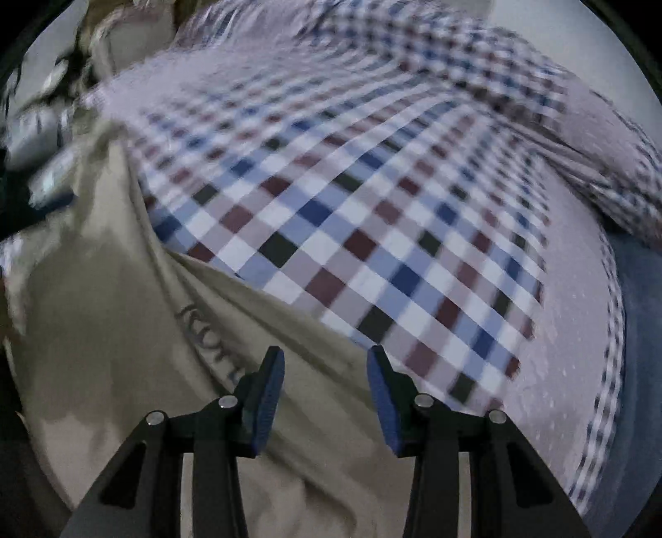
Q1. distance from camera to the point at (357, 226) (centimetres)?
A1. roughly 20.0 cm

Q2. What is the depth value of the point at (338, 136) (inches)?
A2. roughly 9.8 in

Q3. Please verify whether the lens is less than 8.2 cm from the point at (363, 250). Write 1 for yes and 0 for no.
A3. 0

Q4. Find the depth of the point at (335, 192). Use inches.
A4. roughly 8.3 in

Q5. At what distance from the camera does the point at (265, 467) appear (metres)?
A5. roughly 0.129 m

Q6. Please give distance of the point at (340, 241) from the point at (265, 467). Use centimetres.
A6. roughly 17.0 cm

